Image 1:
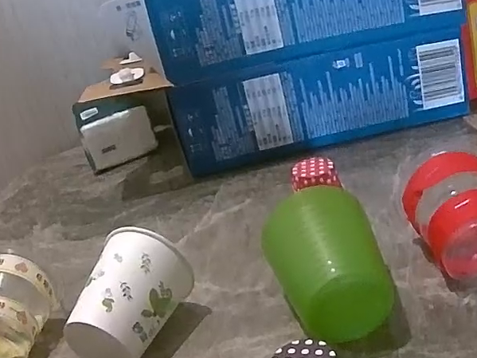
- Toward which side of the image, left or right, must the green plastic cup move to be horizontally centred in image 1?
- Left
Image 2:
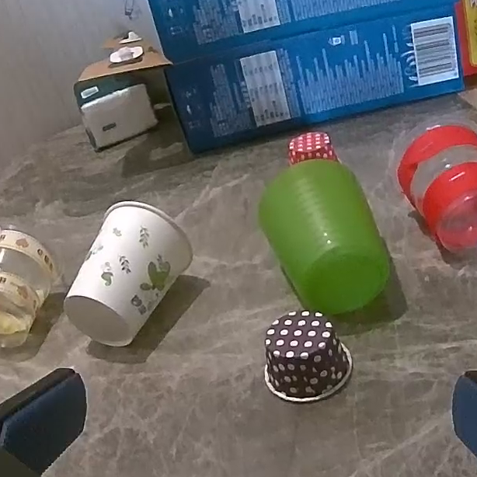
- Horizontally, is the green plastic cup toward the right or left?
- Right
